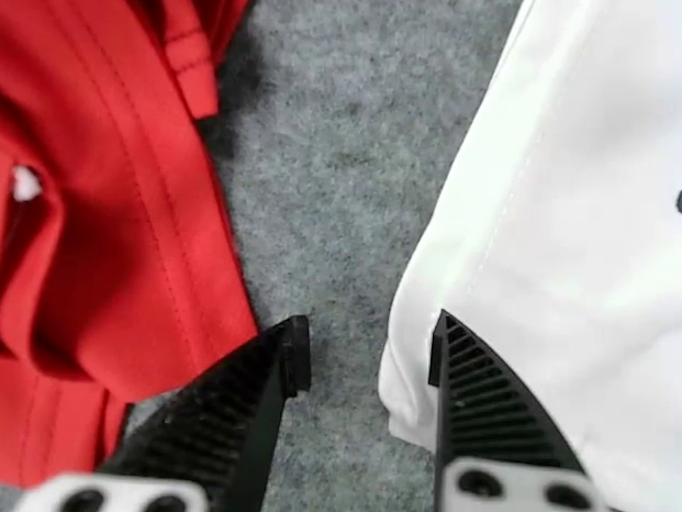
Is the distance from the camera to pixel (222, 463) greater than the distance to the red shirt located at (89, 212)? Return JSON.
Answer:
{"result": false}
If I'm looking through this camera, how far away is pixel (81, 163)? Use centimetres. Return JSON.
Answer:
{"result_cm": 11.9}
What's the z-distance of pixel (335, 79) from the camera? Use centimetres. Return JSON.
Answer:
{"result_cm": 13.4}
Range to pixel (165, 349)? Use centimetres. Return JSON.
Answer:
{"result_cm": 13.0}
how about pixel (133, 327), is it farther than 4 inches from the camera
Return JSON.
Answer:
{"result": true}
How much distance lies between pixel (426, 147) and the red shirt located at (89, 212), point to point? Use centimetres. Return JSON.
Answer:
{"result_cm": 8.8}
